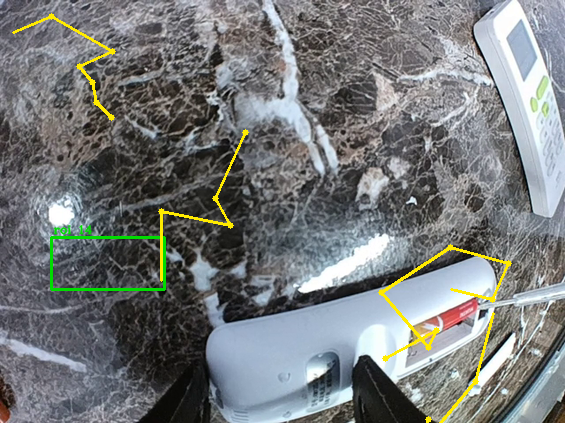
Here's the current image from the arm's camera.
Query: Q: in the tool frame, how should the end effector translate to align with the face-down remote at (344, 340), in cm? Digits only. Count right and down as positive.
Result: +2.0, -1.1
